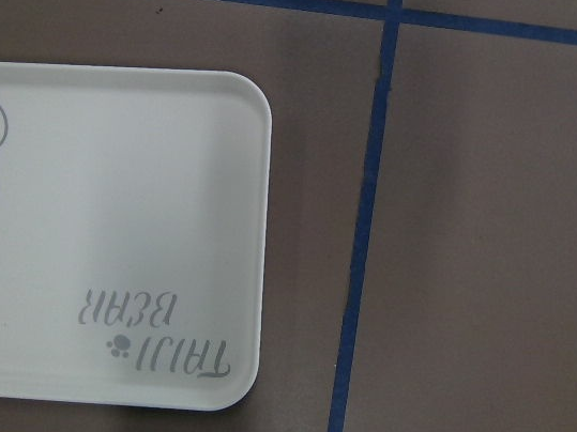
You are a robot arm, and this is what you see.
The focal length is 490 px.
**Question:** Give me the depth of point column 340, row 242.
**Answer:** Point column 340, row 242 appears at a camera distance of 33.6 centimeters.

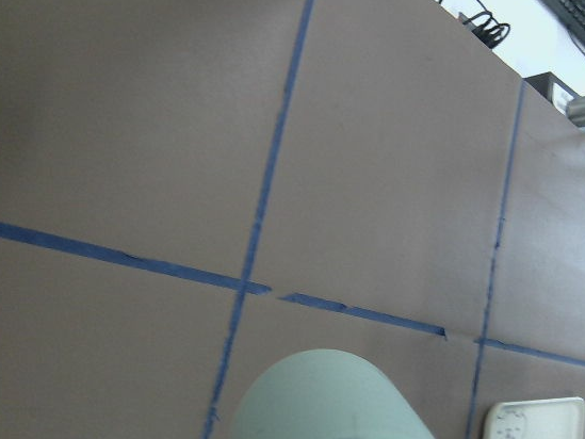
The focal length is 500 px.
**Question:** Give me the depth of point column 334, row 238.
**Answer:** Point column 334, row 238 appears at a camera distance of 51.2 centimeters.

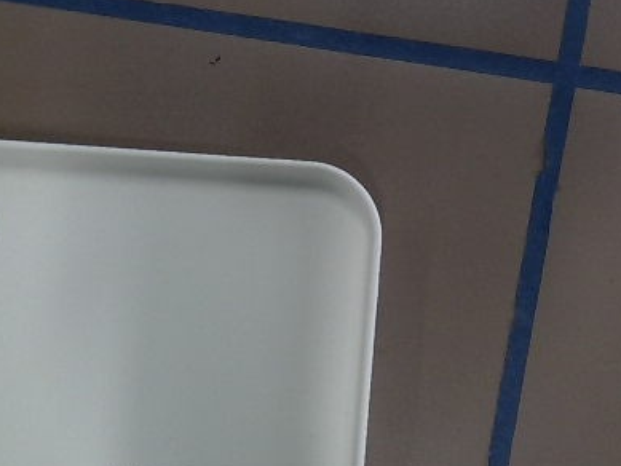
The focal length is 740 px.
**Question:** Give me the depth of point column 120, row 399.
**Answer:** Point column 120, row 399 appears at a camera distance of 34.9 centimeters.

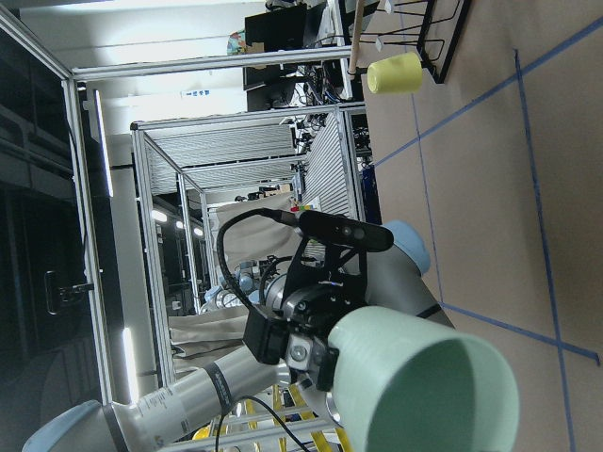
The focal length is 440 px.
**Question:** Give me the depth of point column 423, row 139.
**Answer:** Point column 423, row 139 appears at a camera distance of 101.9 centimeters.

